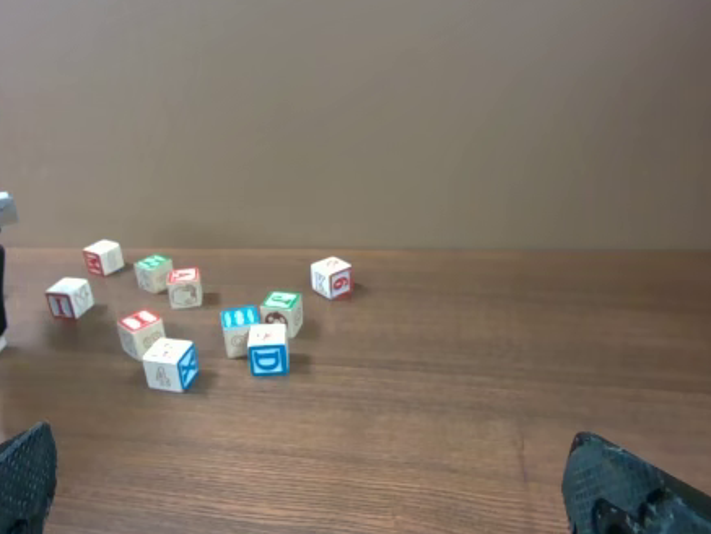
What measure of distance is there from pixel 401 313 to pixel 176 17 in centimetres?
38.6

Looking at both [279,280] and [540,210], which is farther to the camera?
[540,210]

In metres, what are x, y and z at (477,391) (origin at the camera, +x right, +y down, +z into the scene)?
(0.088, 0.091, 0.394)

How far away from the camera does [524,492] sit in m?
0.312

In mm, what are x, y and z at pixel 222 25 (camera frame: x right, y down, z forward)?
(-140, -254, 541)

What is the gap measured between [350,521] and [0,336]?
13.65 inches

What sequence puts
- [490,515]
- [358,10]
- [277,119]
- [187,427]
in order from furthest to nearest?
[277,119]
[358,10]
[187,427]
[490,515]

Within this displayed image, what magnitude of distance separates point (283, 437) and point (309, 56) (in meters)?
0.389

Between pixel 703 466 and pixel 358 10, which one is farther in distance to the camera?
pixel 358 10

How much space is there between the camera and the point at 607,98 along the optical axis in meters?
0.550

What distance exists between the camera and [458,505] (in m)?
0.304

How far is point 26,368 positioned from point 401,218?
41.1 centimetres

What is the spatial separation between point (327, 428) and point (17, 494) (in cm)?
29.3

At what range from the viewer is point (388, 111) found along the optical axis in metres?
0.569

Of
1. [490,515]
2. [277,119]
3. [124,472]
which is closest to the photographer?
[490,515]

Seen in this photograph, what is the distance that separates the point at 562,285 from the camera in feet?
1.769

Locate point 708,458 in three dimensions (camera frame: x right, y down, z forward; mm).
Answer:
(212, 115, 335)

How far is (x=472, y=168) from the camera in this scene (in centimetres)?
59.0

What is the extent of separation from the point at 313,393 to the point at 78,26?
1.555 feet

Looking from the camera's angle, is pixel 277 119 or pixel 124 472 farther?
pixel 277 119

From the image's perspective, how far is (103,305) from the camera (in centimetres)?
52.1

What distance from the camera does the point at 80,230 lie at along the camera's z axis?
662mm

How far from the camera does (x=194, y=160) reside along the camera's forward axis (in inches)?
23.94
